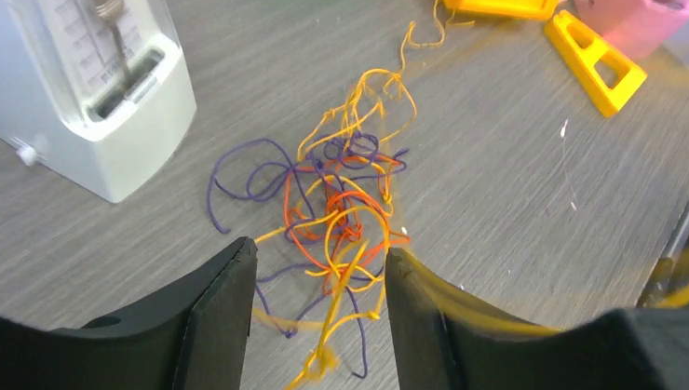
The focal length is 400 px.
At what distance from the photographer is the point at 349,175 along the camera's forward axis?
315mm

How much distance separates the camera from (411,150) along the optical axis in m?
0.346

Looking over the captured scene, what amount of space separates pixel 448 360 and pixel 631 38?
1.849ft

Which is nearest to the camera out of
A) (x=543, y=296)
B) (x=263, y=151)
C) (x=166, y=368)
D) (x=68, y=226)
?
(x=166, y=368)

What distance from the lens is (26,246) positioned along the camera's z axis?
0.222m

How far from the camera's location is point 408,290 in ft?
0.349

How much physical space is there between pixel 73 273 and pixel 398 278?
0.671 ft

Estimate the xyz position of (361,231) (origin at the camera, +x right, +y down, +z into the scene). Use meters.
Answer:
(0.012, 0.027, 0.299)

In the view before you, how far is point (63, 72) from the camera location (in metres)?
0.173

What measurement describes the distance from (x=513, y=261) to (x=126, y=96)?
0.306 metres

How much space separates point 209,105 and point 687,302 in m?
0.457

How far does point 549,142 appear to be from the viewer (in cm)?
40.9

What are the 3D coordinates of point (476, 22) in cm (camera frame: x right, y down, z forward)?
(14.2, -18.6, 44.3)

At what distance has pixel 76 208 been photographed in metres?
0.239

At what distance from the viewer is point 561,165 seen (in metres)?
0.402

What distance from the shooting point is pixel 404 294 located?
11.2 centimetres

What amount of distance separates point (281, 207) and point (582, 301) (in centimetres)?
26.7

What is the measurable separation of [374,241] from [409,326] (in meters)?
0.195

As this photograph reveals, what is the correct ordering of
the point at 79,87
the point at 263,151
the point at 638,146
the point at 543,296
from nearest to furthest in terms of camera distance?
the point at 79,87, the point at 263,151, the point at 543,296, the point at 638,146

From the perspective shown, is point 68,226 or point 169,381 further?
point 68,226

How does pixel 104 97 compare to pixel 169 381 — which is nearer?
pixel 169 381

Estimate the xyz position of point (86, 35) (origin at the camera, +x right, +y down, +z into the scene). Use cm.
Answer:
(-11.4, -7.0, 17.3)
